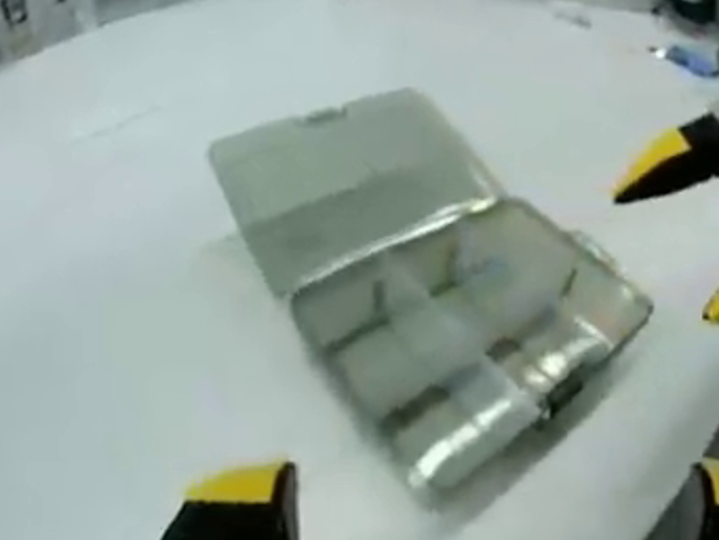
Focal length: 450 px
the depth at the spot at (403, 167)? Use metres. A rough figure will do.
It's roughly 0.29 metres from the lens.

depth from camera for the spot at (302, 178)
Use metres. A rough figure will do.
About 0.27 metres from the camera.

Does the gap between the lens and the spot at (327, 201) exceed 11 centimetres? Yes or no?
Yes

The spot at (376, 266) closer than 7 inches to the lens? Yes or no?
No

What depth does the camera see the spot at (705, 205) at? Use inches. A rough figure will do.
About 14 inches.

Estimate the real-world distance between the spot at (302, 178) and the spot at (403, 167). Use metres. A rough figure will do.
~0.07 metres

